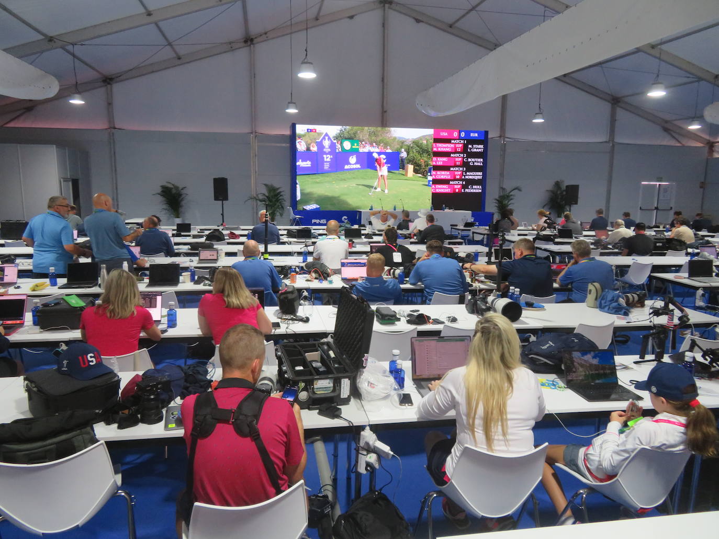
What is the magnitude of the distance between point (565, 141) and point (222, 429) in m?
17.8

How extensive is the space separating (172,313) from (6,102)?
512 inches

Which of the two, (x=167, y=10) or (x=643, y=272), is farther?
(x=167, y=10)

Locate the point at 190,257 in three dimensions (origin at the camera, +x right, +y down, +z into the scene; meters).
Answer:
(-2.67, -0.19, 7.80)

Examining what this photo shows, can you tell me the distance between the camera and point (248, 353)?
2.05 metres

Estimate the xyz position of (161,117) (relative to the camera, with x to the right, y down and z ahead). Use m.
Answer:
(-5.91, -4.54, 14.73)

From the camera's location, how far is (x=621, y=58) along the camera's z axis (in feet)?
44.9

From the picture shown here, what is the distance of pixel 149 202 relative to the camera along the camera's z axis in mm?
15023

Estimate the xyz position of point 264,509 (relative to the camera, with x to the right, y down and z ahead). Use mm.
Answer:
(-337, 852, 1751)

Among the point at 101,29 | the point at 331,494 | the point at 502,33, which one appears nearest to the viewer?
the point at 331,494

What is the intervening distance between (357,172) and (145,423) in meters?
13.5

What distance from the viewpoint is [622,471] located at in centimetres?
224

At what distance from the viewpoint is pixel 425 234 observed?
935 cm

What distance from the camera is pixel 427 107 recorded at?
10.6 meters

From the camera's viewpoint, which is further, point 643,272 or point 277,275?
point 643,272

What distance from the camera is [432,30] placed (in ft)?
50.7

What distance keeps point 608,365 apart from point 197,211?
14.2m

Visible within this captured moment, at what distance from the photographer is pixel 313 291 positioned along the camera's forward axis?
19.0ft

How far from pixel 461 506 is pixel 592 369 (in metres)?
1.31

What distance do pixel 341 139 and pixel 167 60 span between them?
18.0 ft

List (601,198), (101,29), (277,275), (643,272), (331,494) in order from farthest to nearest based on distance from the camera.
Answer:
(601,198) → (101,29) → (643,272) → (277,275) → (331,494)

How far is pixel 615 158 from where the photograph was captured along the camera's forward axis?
57.2 ft

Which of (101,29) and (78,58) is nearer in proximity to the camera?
(101,29)
